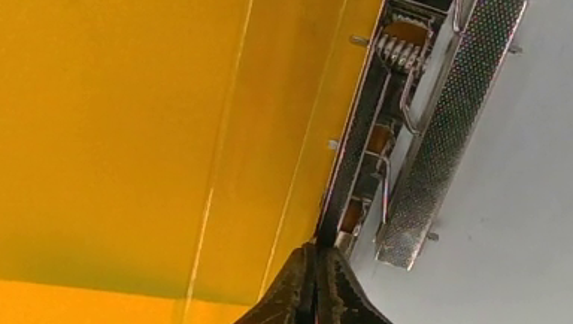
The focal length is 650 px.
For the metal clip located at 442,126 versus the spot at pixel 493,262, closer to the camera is the metal clip located at 442,126.
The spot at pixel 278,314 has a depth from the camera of 10.1 centimeters.
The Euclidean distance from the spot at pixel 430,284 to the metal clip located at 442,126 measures 4.7 centimeters.
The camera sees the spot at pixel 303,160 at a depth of 14.2 centimeters.
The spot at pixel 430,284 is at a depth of 15.8 centimeters.
